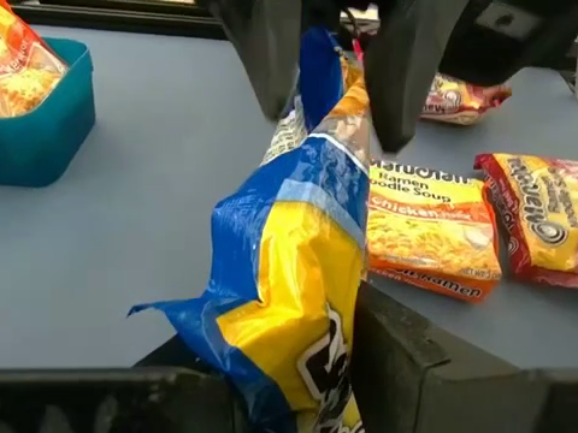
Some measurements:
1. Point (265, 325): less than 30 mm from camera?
no
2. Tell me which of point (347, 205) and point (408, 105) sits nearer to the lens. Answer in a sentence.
That would be point (347, 205).
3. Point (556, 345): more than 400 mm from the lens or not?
no
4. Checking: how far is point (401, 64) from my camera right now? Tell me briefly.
Approximately 116 mm.
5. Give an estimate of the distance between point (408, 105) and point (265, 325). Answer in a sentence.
I get 78 mm.
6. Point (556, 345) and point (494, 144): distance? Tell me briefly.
approx 221 mm
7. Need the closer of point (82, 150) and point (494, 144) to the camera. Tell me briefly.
Point (82, 150), it seems.
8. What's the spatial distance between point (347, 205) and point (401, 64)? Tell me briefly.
Looks like 60 mm.
